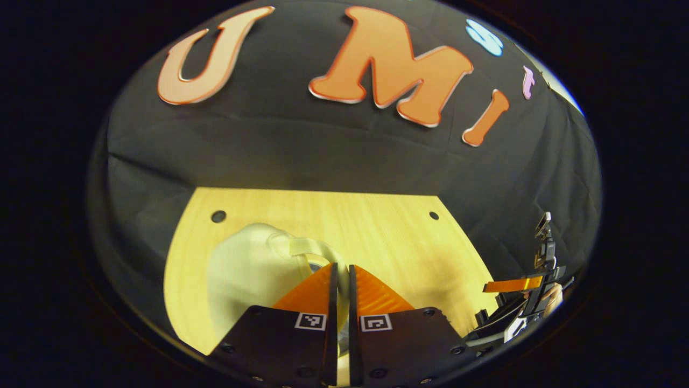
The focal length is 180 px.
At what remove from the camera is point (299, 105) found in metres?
0.331

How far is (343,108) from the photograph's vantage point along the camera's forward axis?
356 mm

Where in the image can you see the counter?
[376, 227]

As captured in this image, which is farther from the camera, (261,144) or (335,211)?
(335,211)

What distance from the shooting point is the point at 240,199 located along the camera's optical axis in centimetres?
54.7

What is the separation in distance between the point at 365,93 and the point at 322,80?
104 mm

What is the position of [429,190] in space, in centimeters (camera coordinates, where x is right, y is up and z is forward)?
(41.6, 4.1, 76.0)

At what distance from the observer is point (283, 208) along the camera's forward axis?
580 millimetres

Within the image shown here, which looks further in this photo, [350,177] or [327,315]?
[350,177]

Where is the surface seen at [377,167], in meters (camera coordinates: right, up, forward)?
(0.113, 0.116, 0.568)

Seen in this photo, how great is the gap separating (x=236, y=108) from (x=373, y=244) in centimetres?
60.9

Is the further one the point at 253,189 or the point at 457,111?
the point at 253,189

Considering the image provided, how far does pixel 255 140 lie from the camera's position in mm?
393

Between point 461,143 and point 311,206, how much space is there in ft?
2.059

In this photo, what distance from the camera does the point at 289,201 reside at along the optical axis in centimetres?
60.7

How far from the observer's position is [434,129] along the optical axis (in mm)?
441

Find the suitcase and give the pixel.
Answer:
[253, 269]

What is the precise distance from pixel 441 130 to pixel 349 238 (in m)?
0.507

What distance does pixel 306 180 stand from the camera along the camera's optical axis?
57.1 cm
